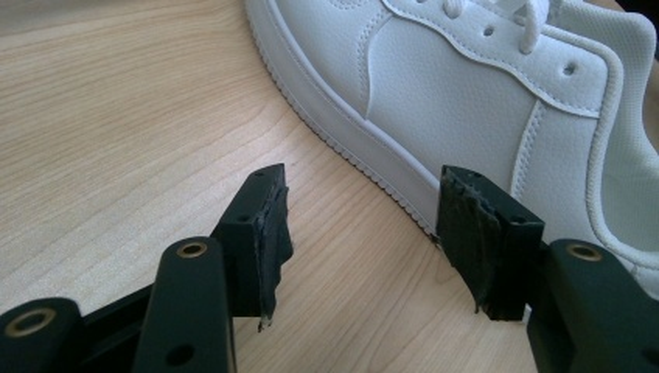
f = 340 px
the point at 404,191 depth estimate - 17.4 centimetres
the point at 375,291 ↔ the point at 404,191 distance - 5.2 centimetres
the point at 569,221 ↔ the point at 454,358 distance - 8.5 centimetres
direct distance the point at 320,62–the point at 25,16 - 13.5 centimetres
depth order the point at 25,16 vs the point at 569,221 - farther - the point at 25,16
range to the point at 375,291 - 16.2 centimetres
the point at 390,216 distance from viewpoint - 18.1 centimetres
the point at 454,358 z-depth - 16.4 centimetres
